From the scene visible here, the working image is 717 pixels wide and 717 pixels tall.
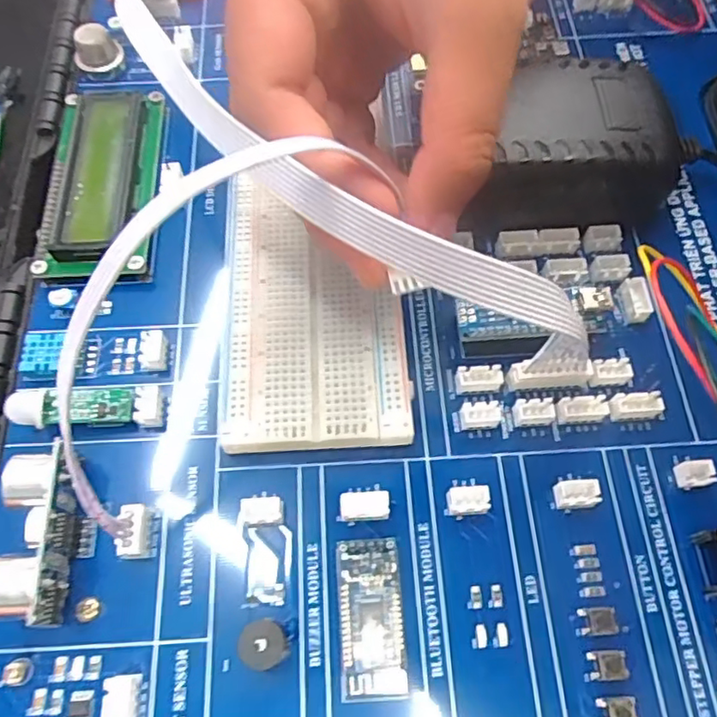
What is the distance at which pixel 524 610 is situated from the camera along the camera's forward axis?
0.159m

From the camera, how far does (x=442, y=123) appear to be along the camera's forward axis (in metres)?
0.148

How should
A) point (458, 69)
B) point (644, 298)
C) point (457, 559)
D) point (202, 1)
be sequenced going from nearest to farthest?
1. point (458, 69)
2. point (457, 559)
3. point (644, 298)
4. point (202, 1)

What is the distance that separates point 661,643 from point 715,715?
0.062 ft

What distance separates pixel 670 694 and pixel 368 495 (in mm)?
90

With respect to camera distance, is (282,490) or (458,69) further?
(282,490)

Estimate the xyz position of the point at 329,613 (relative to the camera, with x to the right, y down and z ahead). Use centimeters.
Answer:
(-0.8, 6.8, 15.9)

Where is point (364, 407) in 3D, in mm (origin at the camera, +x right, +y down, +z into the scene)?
(2, 14, 173)

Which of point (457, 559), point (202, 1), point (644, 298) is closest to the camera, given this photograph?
point (457, 559)

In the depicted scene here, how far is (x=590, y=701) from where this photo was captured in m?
0.151

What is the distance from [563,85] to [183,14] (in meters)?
0.166

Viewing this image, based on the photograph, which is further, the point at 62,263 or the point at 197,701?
the point at 62,263

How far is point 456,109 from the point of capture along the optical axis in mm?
146

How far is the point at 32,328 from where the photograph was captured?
0.632ft

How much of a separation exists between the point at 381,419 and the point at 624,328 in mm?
87

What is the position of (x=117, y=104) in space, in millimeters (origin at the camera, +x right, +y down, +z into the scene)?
(-88, -93, 218)

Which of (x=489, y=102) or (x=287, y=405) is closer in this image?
(x=489, y=102)

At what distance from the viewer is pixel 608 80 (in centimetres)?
19.0

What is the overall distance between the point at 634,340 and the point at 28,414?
7.22 inches

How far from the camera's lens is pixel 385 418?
17.1 centimetres

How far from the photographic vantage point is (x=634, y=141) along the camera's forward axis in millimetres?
182

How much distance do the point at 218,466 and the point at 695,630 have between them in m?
0.137

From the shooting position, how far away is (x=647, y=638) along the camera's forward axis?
15.6 cm
